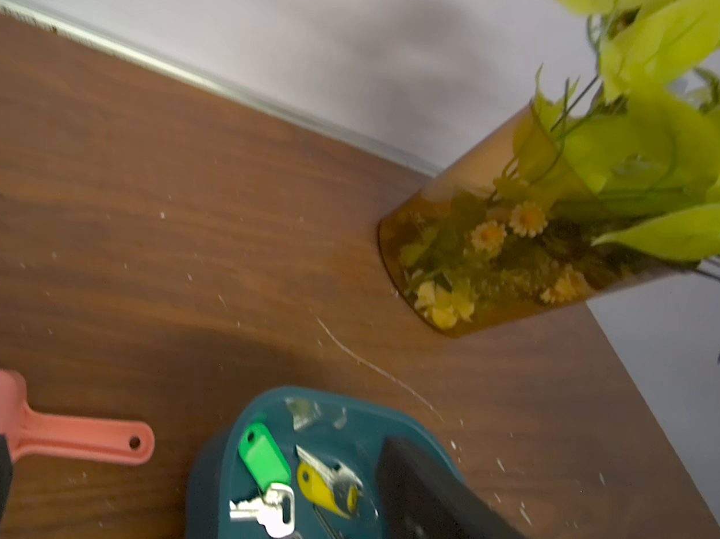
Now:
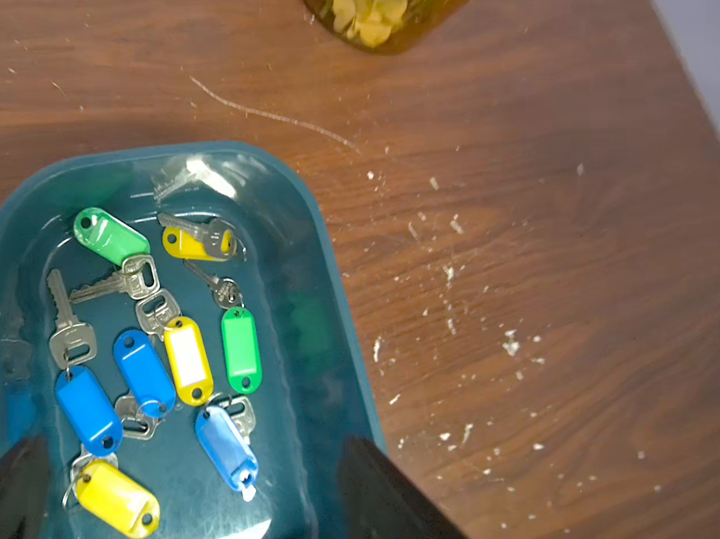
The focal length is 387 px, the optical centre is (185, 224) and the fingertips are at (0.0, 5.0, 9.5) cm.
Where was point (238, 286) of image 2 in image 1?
out of view
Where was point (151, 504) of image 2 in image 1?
out of view
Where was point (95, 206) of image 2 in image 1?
[263, 424]
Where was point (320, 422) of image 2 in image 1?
out of view
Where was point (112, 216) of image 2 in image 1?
[271, 437]
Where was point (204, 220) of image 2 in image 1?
[333, 466]
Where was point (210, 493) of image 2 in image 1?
out of view
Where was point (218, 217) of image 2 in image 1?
[346, 468]
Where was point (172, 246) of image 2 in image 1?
[305, 485]
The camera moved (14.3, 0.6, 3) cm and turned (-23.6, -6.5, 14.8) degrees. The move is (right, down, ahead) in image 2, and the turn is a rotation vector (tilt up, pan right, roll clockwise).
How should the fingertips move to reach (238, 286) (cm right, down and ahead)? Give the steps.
Same point in image 1: out of view, so can't triangulate
Estimated depth ≈ 24.9 cm
Right of the camera ≈ 3.4 cm
Down from the camera ≈ 3.7 cm
Offset = (right, down, depth) - fingertips = (3.4, 3.7, 24.9) - (0.0, 5.0, 9.5) = (3.4, -1.3, 15.4) cm
Between the fingers? no
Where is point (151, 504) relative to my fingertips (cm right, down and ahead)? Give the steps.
Same point in image 1: out of view, so can't triangulate
Estimated depth ≈ 21.0 cm
Right of the camera ≈ -1.9 cm
Down from the camera ≈ 14.2 cm
Offset = (right, down, depth) - fingertips = (-1.9, 14.2, 21.0) - (0.0, 5.0, 9.5) = (-1.9, 9.2, 11.5) cm
Between the fingers? no
